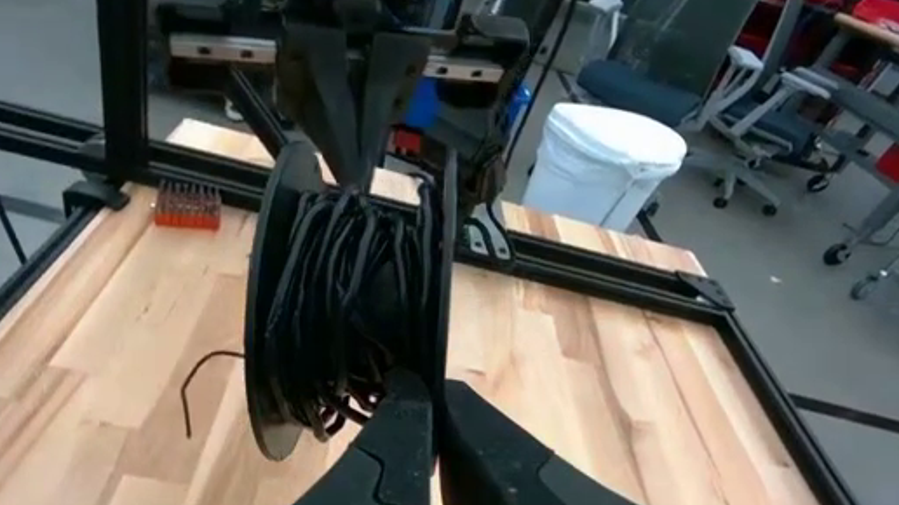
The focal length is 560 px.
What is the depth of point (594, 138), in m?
1.616
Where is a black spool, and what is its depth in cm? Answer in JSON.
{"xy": [295, 178], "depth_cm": 13.3}
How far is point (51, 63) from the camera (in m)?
2.390
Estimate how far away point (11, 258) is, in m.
1.548
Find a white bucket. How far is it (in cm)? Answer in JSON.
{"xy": [608, 152], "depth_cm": 160.6}
